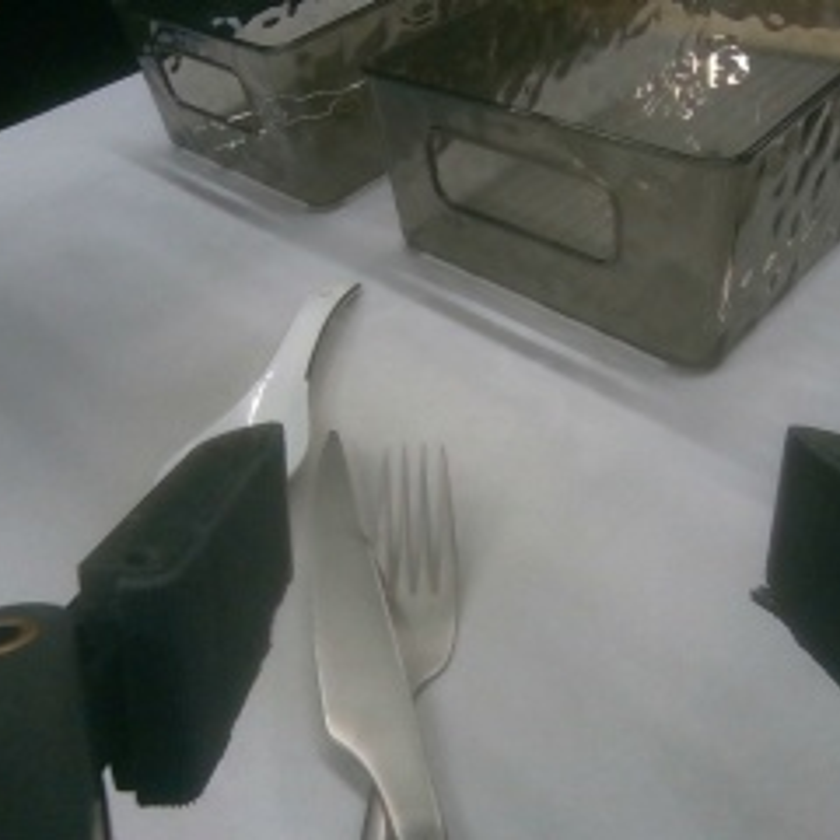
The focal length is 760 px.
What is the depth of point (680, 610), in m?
0.19
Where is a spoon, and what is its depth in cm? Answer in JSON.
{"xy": [274, 404], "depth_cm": 25.9}
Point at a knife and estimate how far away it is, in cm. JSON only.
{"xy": [372, 722], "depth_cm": 17.4}
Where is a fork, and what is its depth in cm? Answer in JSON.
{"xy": [414, 530], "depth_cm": 22.3}
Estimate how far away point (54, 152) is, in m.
0.45
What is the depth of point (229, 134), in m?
0.38
